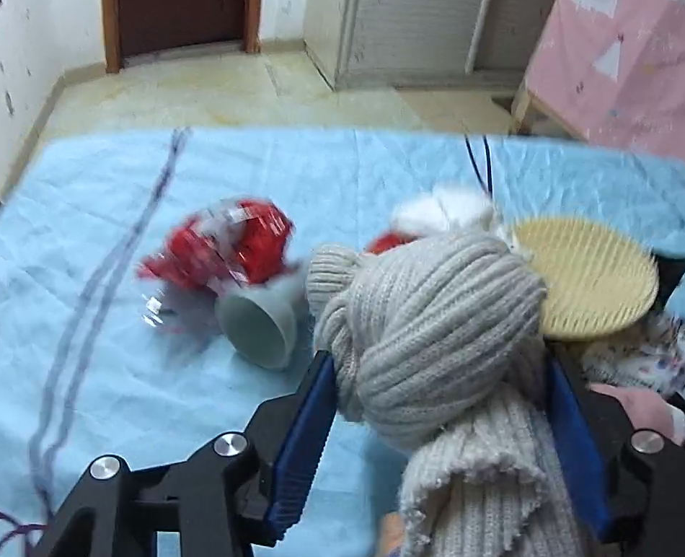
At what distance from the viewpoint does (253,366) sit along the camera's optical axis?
175mm

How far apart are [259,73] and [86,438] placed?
2.281 metres

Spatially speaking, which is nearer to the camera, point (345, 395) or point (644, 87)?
point (345, 395)

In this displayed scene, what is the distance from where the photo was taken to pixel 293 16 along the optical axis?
2219mm

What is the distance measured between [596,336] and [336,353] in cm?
9.7

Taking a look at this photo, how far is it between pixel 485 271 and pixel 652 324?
4.10 inches

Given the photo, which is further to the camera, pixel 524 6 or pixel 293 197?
pixel 524 6

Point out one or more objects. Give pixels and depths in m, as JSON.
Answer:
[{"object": "yellow bristle brush", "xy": [587, 277], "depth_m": 0.157}, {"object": "pale cup", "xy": [262, 327], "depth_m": 0.168}, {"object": "red crinkled wrapper", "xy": [226, 248], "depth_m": 0.182}, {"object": "knotted grey knit scarf", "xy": [443, 335], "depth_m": 0.097}, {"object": "blue tablecloth", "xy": [111, 335], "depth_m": 0.177}]

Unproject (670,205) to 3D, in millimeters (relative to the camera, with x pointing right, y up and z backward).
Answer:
(259, 56, -279)

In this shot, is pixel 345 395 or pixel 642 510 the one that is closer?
pixel 642 510

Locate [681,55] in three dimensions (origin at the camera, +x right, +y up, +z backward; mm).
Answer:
(1085, 741, -1003)

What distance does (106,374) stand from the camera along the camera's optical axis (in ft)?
0.539

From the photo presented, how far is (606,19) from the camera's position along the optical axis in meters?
1.203

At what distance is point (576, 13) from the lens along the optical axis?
1307 mm

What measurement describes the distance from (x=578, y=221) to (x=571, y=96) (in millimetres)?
1621

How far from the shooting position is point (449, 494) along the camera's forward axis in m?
0.093

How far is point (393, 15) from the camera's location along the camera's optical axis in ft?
5.876

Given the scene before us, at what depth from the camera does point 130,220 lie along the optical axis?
0.225 metres
